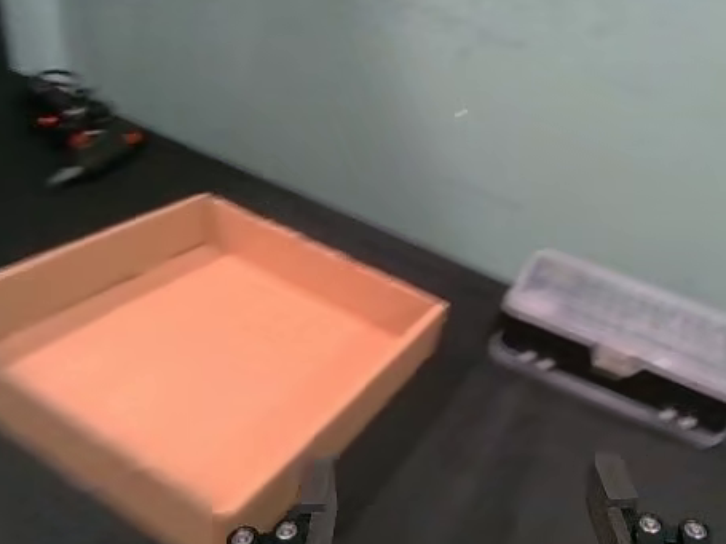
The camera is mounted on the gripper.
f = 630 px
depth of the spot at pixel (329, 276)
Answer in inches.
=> It's 17.3 in away.
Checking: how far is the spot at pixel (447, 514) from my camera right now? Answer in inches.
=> Depth: 12.3 in.
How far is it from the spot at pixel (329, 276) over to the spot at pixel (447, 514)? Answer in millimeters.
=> roughly 184 mm
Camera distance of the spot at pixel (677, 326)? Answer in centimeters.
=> That's 40.9 cm.
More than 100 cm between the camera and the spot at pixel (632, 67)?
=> no
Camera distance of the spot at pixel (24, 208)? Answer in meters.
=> About 0.491 m from the camera.
